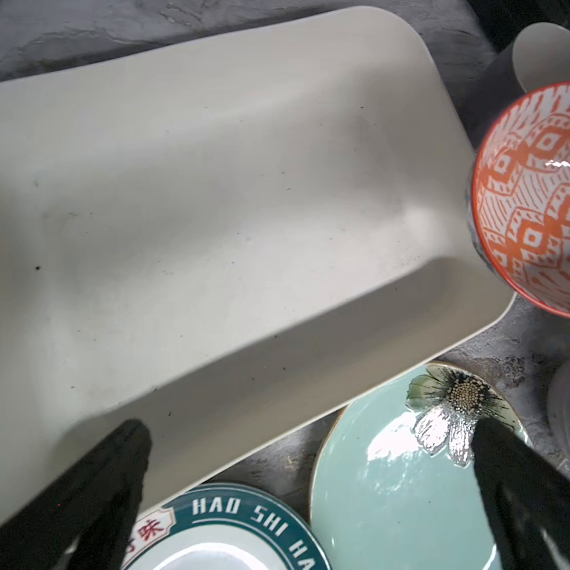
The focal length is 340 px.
Distance between end-effector fingertips and the teal floral plate @ 397,505? Tell me briefly. Looks like 24.6 cm.
